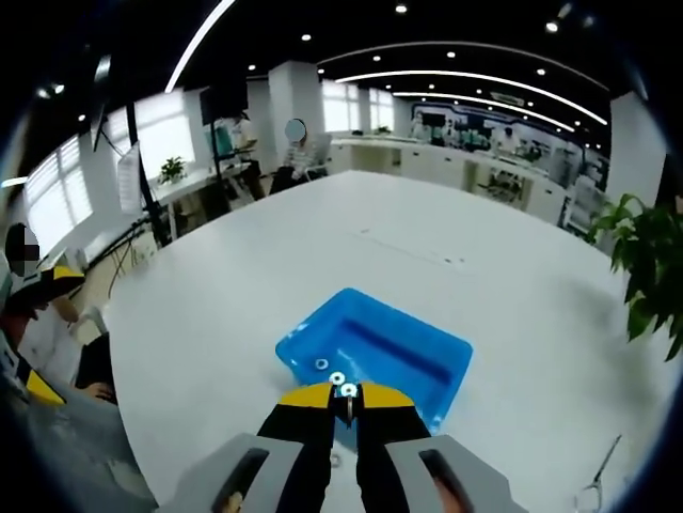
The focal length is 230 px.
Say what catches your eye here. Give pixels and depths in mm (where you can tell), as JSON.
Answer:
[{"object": "blue container", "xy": [422, 359], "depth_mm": 239}, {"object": "washer", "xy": [336, 377]}]

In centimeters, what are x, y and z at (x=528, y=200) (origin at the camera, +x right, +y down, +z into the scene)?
(193.2, -77.5, 168.0)

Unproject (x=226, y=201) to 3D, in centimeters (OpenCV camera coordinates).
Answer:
(-117.5, -73.0, 196.2)

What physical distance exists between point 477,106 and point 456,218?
5692 millimetres

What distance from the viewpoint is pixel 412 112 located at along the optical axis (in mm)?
4902

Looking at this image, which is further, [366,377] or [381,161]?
[381,161]

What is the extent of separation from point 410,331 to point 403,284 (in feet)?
0.421

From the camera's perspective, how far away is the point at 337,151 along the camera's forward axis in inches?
113.03

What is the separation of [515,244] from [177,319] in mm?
760

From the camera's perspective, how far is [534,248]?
0.438 meters

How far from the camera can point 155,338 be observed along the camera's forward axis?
0.878 ft

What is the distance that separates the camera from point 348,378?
0.762ft

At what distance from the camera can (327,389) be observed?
0.094 m

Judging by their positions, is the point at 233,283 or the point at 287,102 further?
the point at 287,102

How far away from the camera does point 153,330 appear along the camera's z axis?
280mm

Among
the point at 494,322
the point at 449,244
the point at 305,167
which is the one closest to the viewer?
the point at 494,322

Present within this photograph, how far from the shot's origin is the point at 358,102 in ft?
15.192

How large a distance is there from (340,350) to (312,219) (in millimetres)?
403
